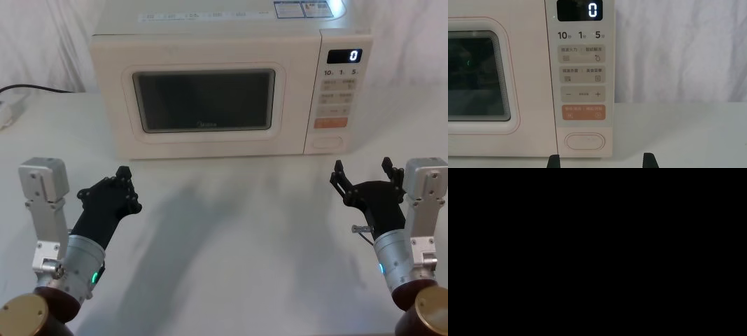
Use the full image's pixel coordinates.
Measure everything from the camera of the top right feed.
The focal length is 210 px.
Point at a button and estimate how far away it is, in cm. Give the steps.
Location: (585, 142)
Edges: (564, 141), (604, 141)
Size in pixels = 604 - 564 = 40 px
Physical size ≈ 5.7 cm
Distance = focal length × physical size / size in pixels = 210 × 5.7 / 40 = 29.9 cm
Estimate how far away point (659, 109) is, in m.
0.487
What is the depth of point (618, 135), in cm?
38.5
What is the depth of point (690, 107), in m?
0.495
